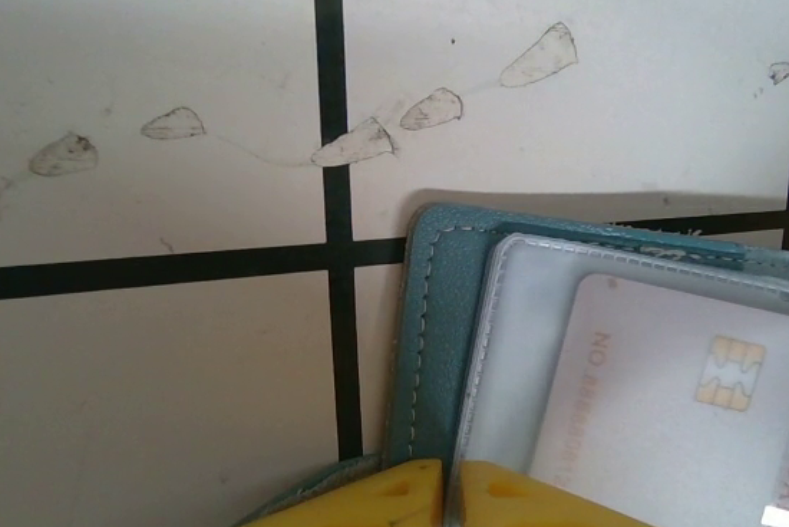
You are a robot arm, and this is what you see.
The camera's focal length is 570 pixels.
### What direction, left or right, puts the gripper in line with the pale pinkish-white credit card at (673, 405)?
Right, I think.

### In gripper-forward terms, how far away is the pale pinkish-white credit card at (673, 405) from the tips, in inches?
0.2in from the fingertips.

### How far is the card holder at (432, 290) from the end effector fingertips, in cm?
3.3cm from the fingertips.

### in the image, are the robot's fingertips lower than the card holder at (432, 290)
Yes.

